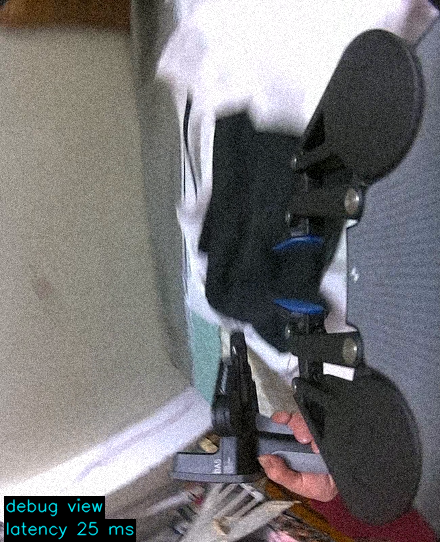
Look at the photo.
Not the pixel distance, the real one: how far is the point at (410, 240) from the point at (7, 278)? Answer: 0.364 m
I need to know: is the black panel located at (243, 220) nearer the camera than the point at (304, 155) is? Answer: nope
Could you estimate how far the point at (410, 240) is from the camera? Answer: 0.040 m
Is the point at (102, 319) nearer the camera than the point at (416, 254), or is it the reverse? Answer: the point at (416, 254)
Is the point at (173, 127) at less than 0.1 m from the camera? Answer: nope
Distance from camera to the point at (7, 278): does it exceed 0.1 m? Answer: yep
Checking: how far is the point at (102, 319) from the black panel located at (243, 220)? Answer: 0.318 m
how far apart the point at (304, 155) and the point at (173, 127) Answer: 0.200 m
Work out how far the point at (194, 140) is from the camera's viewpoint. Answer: 0.213 m
